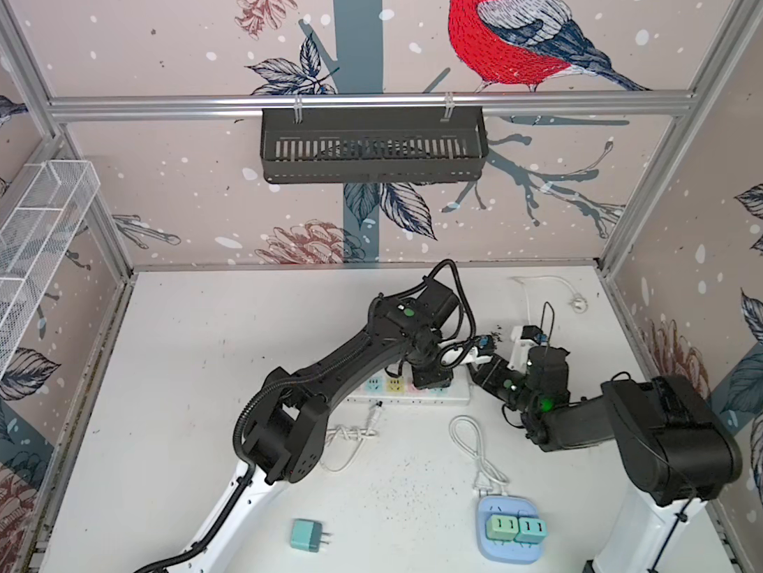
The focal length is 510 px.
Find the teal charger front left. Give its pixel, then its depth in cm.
(306, 535), 81.8 cm
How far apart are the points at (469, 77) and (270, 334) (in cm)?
64.3
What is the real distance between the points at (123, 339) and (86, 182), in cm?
36.4
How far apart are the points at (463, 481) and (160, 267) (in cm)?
86.3
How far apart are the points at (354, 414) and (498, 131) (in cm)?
63.2
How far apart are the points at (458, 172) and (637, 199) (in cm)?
47.3
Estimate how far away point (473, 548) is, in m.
0.82
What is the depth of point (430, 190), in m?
1.12
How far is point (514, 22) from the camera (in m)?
0.87
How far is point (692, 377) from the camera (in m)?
0.97
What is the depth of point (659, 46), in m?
0.89
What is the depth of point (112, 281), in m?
1.26
